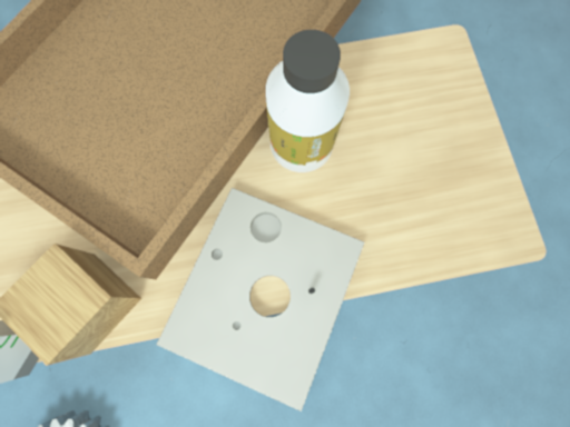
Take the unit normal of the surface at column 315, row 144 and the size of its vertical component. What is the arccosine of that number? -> 90°
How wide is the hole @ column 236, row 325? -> 0.2 inches
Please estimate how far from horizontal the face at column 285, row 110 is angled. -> 60°
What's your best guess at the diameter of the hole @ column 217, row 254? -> 0.3 inches
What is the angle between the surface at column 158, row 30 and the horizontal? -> 0°
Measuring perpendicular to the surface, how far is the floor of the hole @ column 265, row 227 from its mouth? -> 0.3 inches
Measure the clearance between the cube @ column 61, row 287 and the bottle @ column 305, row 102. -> 5.6 inches
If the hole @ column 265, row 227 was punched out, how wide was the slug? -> 0.9 inches
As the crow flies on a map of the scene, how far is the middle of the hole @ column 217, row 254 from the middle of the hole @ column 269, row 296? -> 1.9 inches
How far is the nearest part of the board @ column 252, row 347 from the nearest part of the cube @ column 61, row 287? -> 1.0 inches
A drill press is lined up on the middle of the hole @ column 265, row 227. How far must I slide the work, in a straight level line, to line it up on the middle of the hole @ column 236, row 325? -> 2.8 inches
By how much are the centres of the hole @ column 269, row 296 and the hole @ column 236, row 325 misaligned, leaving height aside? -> 1.2 inches
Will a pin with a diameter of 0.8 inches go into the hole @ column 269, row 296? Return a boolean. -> true
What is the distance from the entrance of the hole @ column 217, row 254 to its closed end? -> 0.2 inches
